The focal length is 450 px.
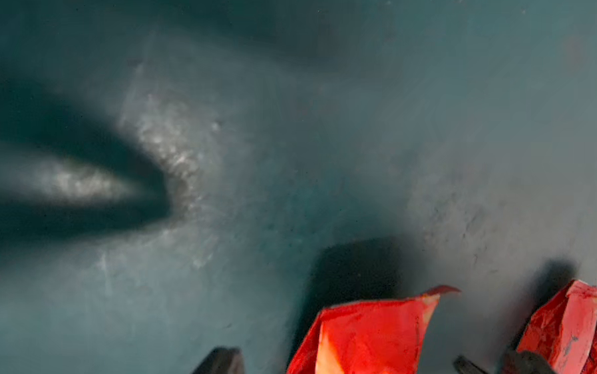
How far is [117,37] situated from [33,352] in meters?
0.073

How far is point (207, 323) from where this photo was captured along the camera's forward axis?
142 millimetres

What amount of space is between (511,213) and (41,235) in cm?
17.4

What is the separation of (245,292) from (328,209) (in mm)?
33

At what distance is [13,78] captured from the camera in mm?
88

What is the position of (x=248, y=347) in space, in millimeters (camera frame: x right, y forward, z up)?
(-14, 155, -46)

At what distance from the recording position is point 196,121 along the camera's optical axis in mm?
106

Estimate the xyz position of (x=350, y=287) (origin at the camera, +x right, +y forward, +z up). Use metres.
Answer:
(0.020, 0.165, -0.033)

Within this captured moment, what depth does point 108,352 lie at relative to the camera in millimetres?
130

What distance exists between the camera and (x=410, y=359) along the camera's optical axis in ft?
0.547

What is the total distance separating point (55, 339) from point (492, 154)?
0.145 meters

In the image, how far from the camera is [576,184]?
21.2cm

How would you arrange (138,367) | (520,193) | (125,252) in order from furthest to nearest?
(520,193) > (138,367) > (125,252)

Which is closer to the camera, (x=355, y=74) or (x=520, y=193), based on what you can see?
(x=355, y=74)

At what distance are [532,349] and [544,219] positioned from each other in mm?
94

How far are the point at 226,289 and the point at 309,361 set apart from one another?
0.131 ft

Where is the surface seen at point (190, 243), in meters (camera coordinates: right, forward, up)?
(-0.026, 0.124, -0.013)

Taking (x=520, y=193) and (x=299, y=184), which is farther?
(x=520, y=193)

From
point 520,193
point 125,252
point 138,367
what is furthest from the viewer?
point 520,193

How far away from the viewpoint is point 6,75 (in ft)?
0.285

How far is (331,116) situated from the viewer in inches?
4.80

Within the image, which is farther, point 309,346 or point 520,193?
point 520,193

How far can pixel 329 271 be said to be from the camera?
15.4 centimetres
